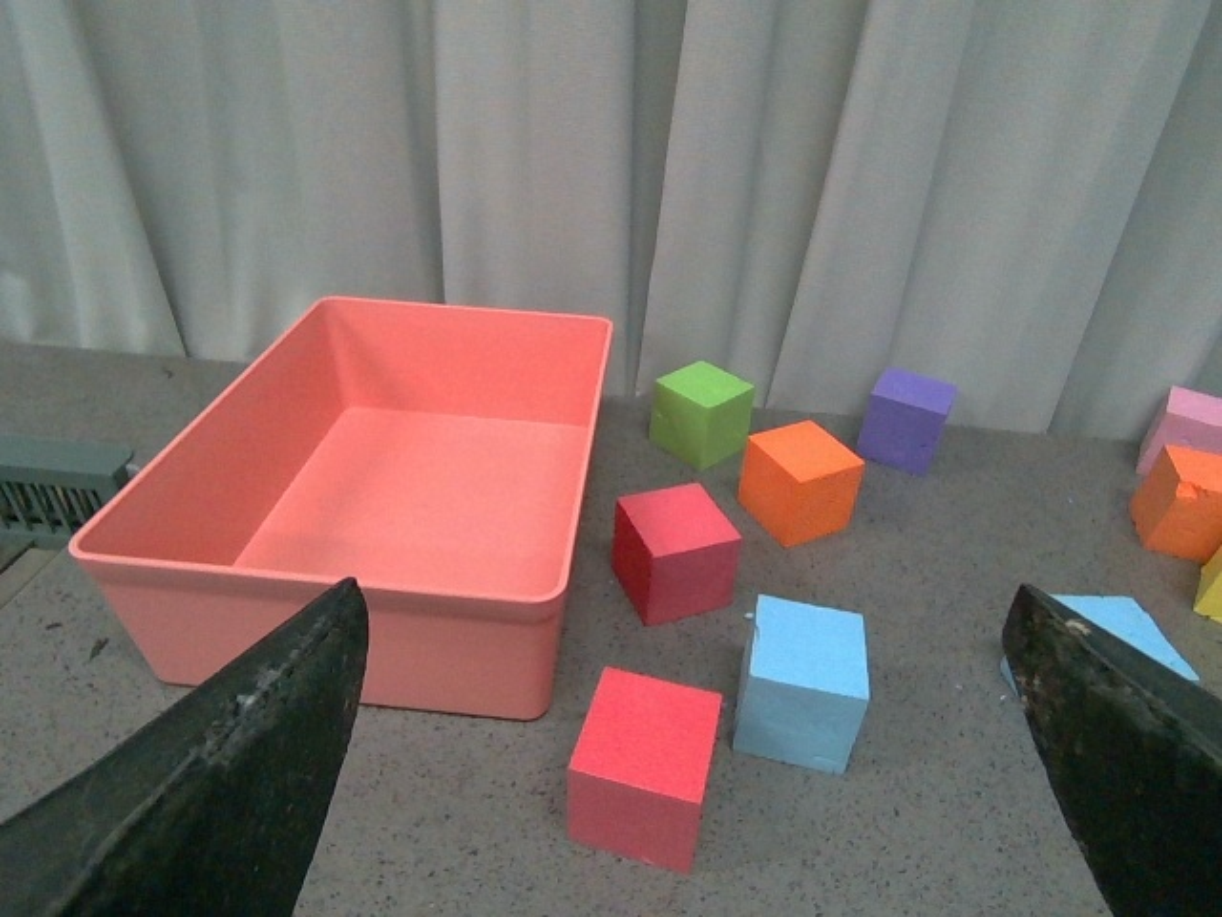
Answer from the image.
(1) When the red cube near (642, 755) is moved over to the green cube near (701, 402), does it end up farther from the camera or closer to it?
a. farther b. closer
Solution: a.
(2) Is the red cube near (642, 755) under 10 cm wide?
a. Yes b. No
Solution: a.
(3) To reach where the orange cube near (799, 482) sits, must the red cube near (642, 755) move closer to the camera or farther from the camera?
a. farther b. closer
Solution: a.
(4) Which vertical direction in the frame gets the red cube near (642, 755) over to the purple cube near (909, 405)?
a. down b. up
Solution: b.
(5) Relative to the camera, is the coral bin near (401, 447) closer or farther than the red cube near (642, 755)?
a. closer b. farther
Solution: b.
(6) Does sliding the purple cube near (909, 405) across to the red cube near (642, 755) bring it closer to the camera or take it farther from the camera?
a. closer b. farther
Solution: a.
